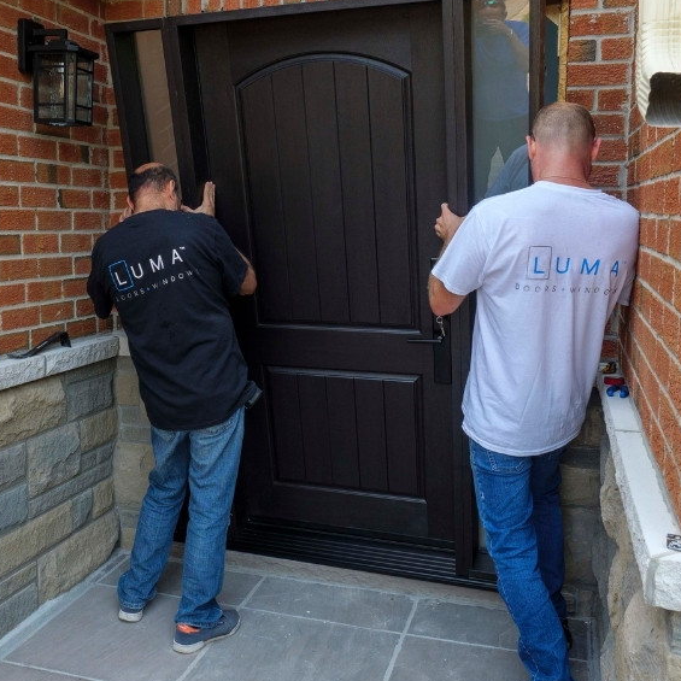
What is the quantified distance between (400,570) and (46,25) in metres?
2.68

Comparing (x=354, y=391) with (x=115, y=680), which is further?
(x=354, y=391)

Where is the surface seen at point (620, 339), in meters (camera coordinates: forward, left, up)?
(2.72, -1.01, 0.00)

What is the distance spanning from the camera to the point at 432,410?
3191 millimetres

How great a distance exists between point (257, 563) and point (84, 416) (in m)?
1.05

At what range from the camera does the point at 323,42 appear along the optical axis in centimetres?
291

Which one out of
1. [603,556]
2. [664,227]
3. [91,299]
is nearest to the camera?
[664,227]

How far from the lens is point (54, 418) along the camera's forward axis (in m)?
3.10

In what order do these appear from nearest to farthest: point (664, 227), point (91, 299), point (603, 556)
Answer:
point (664, 227) < point (603, 556) < point (91, 299)

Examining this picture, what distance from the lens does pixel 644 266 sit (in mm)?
2100

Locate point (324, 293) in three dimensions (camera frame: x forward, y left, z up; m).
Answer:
(3.22, 0.07, 0.20)

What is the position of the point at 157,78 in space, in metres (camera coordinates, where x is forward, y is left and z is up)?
(3.19, 0.79, 1.12)

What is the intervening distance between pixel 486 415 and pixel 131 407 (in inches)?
70.5

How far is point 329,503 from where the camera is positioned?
3.48 meters

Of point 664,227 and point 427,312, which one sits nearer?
point 664,227

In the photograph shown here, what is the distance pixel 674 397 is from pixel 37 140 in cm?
253

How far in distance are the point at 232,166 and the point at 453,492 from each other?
1685 millimetres

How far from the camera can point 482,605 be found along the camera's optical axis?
3176 mm

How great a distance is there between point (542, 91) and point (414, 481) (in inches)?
66.6

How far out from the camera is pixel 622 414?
216 cm

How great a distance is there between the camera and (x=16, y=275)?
288cm

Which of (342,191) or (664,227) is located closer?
(664,227)

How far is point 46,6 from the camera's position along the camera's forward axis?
2.94 meters
